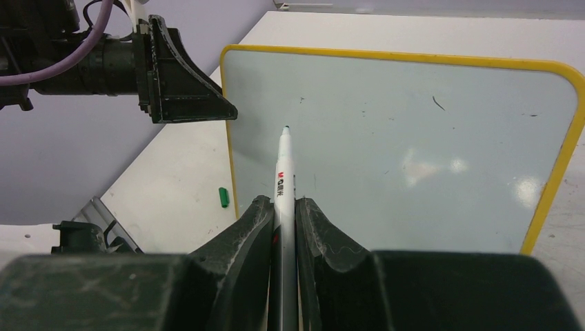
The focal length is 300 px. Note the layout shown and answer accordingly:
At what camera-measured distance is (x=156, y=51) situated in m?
0.285

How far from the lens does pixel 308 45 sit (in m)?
0.719

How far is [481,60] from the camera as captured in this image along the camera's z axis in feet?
0.640

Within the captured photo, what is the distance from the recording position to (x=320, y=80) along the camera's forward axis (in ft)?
0.935

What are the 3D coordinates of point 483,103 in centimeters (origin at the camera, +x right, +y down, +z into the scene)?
(13.2, -4.2, 20.3)

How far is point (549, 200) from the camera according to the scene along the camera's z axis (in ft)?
0.635

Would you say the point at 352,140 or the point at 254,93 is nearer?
the point at 352,140

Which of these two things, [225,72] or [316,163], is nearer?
[316,163]

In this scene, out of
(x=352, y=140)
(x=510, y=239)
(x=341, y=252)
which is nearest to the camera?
(x=341, y=252)

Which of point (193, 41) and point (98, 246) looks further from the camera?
point (193, 41)

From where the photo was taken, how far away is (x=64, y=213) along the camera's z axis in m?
0.699

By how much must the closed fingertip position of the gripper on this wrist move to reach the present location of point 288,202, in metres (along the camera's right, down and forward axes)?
(0.002, -0.002, -0.015)

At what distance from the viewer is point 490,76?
195 mm

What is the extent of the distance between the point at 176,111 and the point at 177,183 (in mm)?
368

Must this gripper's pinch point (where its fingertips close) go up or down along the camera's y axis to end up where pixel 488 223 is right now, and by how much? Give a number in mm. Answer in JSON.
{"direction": "down", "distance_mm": 26}

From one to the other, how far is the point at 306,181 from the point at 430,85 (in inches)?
6.45

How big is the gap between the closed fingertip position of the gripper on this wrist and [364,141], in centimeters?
14.9

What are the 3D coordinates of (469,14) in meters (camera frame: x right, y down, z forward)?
(0.342, -0.287, 0.564)

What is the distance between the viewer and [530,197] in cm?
20.1

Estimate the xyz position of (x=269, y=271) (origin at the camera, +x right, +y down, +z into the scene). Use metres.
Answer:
(-0.007, 0.037, 0.105)

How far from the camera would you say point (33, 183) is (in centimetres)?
63.5

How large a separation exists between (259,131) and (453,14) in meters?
0.487

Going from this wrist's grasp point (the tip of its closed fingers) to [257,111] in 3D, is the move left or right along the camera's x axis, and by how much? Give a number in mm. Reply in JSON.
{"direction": "left", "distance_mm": 36}

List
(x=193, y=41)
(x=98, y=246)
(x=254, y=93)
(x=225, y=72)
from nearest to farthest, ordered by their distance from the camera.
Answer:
1. (x=254, y=93)
2. (x=225, y=72)
3. (x=98, y=246)
4. (x=193, y=41)

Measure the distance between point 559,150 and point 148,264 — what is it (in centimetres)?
23.8

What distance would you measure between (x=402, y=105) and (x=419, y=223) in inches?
4.10

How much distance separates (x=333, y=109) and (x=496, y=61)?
13.3 centimetres
